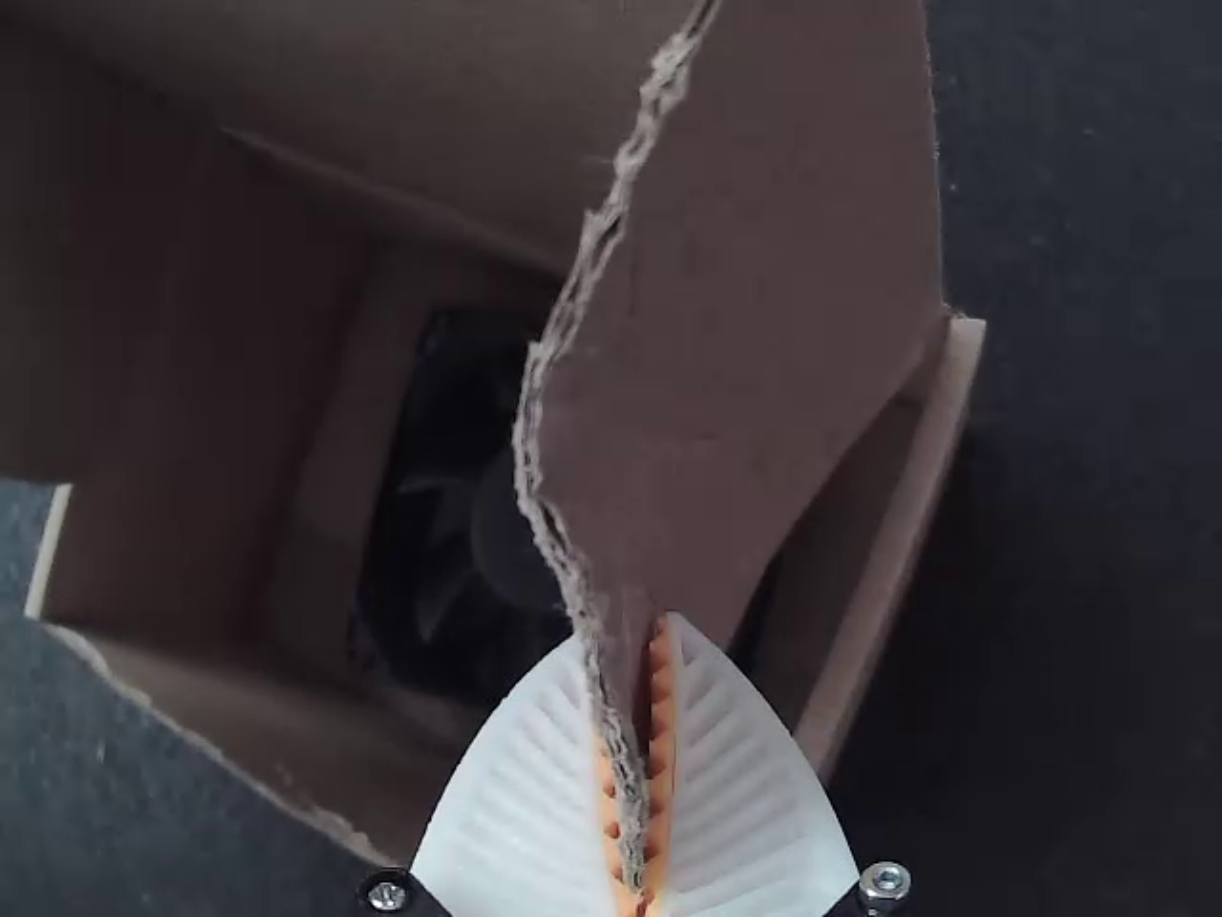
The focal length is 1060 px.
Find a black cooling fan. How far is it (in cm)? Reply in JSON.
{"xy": [443, 545], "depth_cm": 25.4}
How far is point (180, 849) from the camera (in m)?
0.290
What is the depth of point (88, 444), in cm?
21.4
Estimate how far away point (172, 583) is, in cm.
25.0
